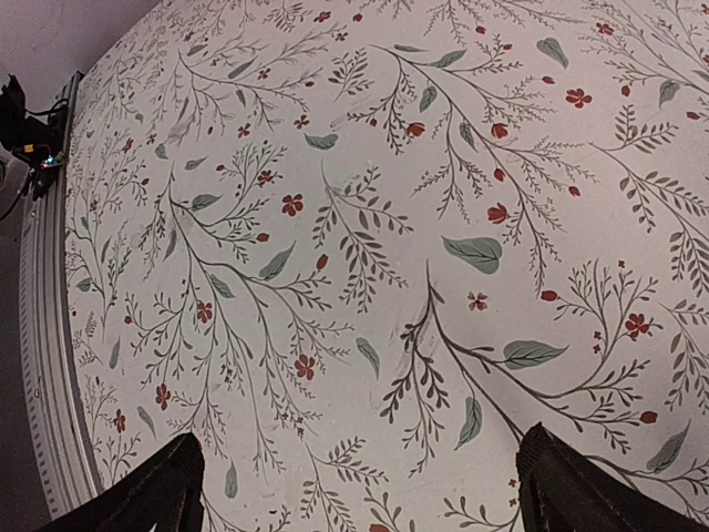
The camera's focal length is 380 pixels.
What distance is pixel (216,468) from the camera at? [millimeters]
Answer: 210 mm
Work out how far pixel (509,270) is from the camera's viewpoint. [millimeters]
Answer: 185 mm
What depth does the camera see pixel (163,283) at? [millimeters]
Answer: 269 mm
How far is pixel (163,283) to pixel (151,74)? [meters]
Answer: 0.302 m
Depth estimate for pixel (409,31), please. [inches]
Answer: 10.1 in
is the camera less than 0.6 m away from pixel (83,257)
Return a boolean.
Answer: true
